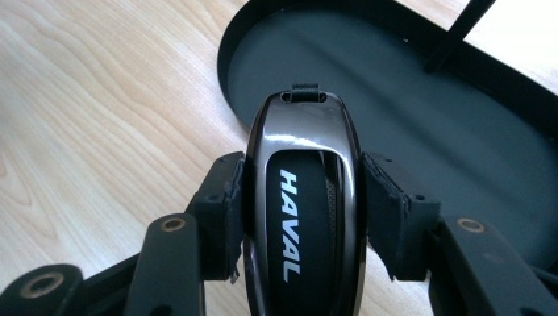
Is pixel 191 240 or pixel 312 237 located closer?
pixel 191 240

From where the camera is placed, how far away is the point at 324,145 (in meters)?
0.09

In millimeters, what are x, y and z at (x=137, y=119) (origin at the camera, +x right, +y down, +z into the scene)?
(-124, -34, 252)

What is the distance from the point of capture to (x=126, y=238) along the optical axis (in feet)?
0.74

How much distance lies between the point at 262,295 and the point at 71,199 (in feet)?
0.75

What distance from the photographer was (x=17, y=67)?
10.93 inches

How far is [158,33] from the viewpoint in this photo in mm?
273

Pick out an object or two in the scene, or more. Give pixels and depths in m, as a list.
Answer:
- black oval tray (423, 119): 0.228 m
- wooden table (99, 119): 0.255 m
- glossy black car key (303, 198): 0.086 m

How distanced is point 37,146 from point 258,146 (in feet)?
0.87

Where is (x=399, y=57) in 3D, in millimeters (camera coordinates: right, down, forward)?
(104, -86, 244)

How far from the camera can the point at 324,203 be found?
0.283ft

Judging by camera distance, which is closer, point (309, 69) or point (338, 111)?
point (338, 111)

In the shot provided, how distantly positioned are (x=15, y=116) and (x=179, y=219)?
0.30m

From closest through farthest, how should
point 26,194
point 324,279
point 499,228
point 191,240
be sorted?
1. point 191,240
2. point 324,279
3. point 499,228
4. point 26,194

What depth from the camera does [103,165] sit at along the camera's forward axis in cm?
24.3

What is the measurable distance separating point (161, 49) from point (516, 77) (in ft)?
0.96

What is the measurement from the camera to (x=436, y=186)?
214 mm

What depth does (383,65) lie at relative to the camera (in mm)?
244
